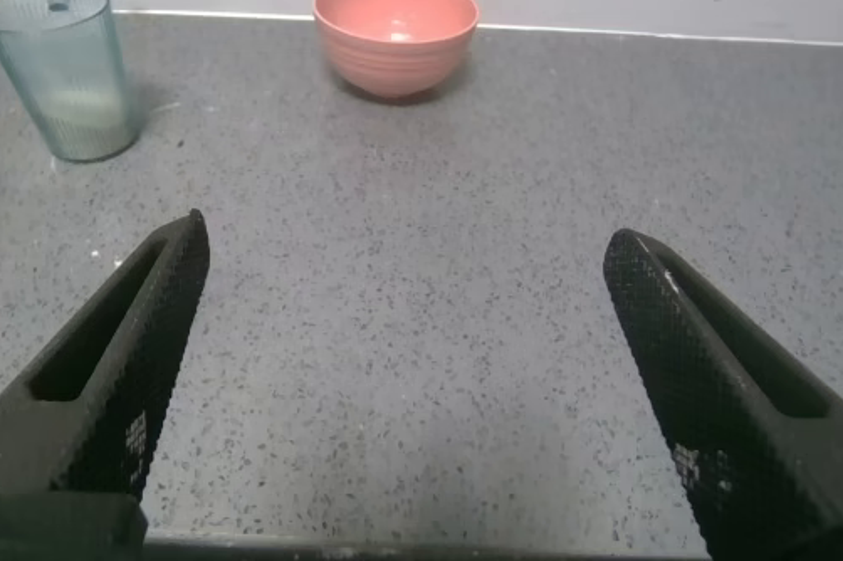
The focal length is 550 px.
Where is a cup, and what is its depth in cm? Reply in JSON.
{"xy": [59, 71], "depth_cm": 36.8}
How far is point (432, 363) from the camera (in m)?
0.308
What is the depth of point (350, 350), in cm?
31.3
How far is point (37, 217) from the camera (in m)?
0.382
